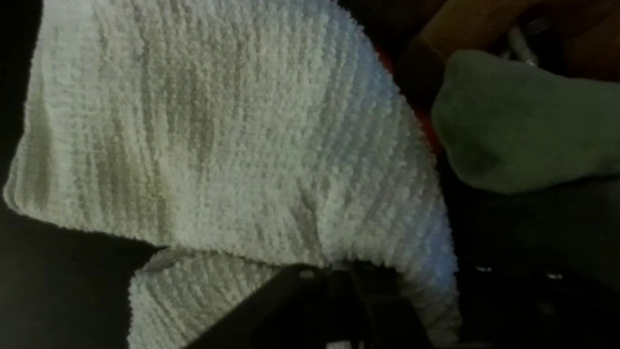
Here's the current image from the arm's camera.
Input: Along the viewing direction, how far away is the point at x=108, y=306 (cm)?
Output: 18.5 cm
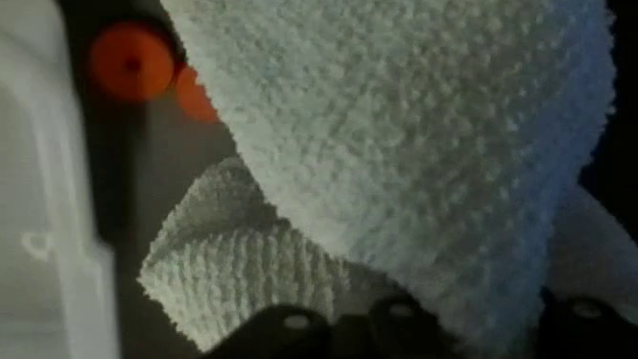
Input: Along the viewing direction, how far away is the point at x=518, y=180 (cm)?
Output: 12.8 cm
